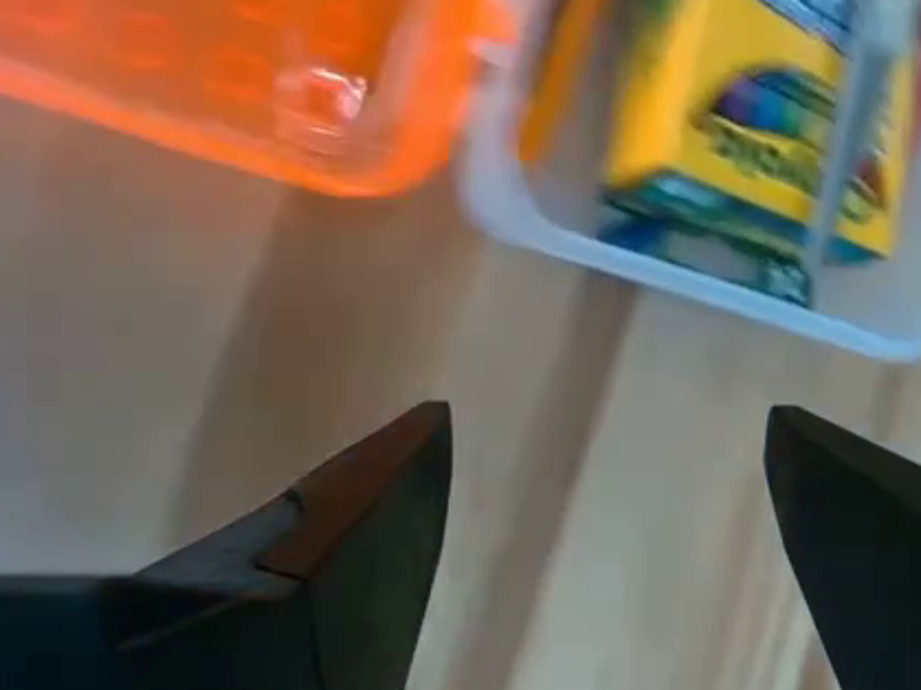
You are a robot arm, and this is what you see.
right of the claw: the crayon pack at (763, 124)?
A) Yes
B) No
A
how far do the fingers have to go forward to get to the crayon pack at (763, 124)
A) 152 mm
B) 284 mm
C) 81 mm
C
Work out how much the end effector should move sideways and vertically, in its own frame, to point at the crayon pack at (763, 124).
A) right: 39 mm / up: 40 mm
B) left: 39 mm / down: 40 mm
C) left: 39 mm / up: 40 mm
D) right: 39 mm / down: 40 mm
A
